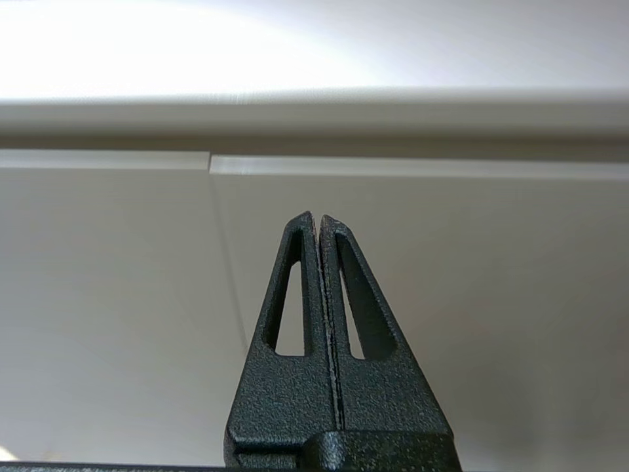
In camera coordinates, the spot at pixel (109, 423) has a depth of 24 inches.
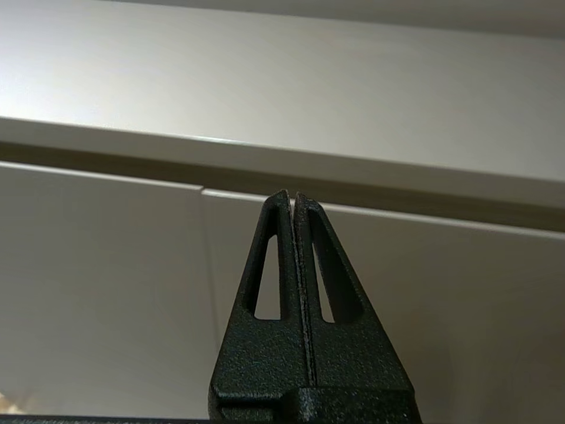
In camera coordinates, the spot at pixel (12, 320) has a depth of 21 inches.
